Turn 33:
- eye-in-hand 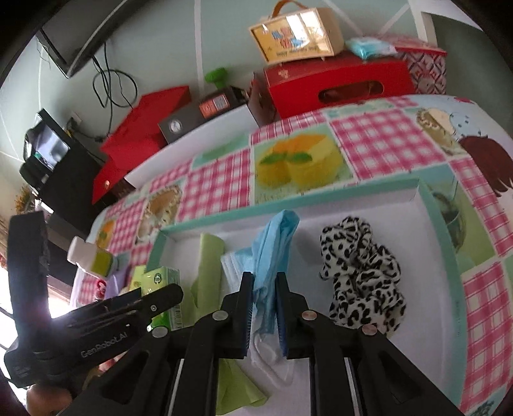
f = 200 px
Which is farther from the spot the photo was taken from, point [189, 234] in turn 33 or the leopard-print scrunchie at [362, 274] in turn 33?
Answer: For point [189, 234] in turn 33 versus the leopard-print scrunchie at [362, 274] in turn 33, the deeper object is point [189, 234] in turn 33.
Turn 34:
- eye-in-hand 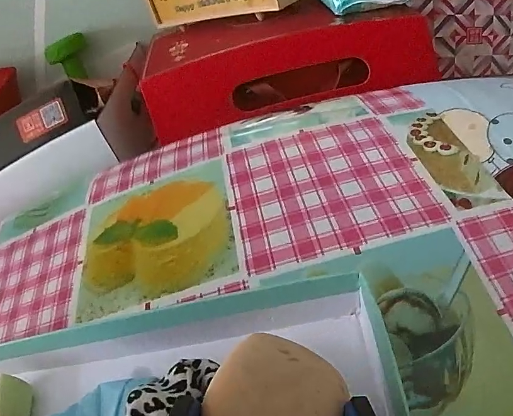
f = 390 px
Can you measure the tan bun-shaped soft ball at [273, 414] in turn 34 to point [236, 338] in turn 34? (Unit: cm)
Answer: The real-world distance between the tan bun-shaped soft ball at [273, 414] in turn 34 and point [236, 338] in turn 34 is approximately 7.8 centimetres.
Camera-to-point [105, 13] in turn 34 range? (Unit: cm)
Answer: The scene depth at point [105, 13] in turn 34 is 54.8 centimetres.
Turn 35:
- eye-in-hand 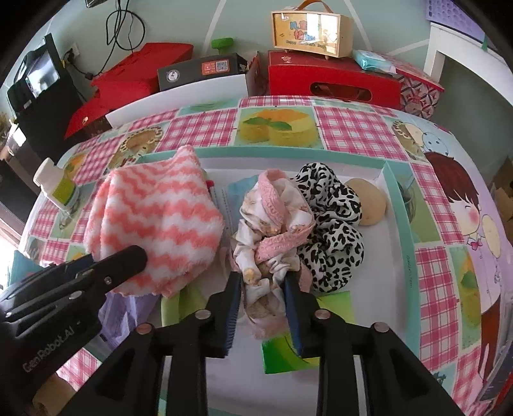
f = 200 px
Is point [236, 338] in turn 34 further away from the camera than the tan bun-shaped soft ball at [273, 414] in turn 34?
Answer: Yes
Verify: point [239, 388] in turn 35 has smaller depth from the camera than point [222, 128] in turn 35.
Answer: Yes
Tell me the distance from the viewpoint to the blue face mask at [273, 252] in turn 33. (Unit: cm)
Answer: Along the camera's viewing axis, the blue face mask at [273, 252] in turn 33 is 11.8 centimetres out.
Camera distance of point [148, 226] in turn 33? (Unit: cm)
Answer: From where the picture was taken, point [148, 226] in turn 33 is about 30.3 centimetres away.
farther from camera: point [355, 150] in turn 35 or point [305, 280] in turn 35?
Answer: Checking point [355, 150] in turn 35 against point [305, 280] in turn 35, the farther from the camera turns out to be point [355, 150] in turn 35.
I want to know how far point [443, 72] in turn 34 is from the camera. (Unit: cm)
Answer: The z-distance from the camera to point [443, 72] in turn 34 is 47.2 centimetres.
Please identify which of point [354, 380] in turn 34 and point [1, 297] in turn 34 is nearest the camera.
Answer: Of point [1, 297] in turn 34 and point [354, 380] in turn 34, the one nearer the lens is point [354, 380] in turn 34.
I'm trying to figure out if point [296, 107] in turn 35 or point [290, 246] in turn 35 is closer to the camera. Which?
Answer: Between point [296, 107] in turn 35 and point [290, 246] in turn 35, the lens is nearest to point [290, 246] in turn 35.
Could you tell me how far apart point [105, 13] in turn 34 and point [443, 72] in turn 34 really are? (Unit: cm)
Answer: distance from point [105, 13] in turn 34 to point [443, 72] in turn 34 is roughly 51.3 centimetres
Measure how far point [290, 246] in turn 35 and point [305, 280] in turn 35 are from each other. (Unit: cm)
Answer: The Euclidean distance from point [290, 246] in turn 35 to point [305, 280] in turn 35 measures 2.2 centimetres.
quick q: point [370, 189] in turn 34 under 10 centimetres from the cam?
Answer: No
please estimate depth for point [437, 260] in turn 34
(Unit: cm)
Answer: The z-distance from the camera to point [437, 260] in turn 34 is 18.4 centimetres.
